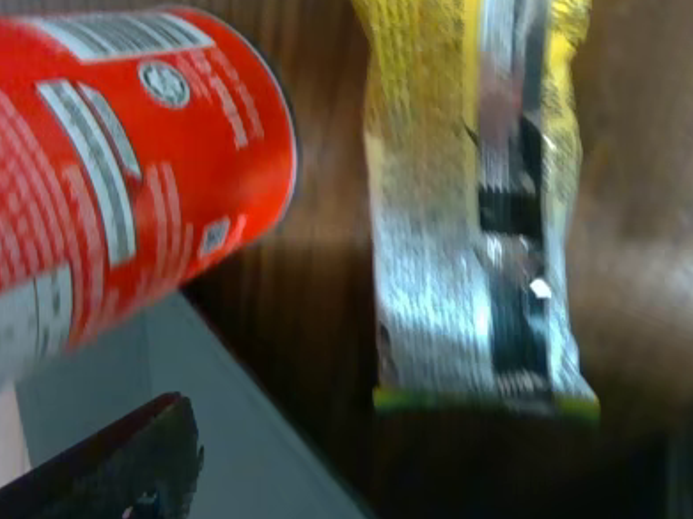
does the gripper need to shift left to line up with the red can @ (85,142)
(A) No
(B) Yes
B
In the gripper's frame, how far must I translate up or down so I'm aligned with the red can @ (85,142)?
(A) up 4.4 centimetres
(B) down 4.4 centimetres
A
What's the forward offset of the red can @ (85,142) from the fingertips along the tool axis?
2.1 centimetres
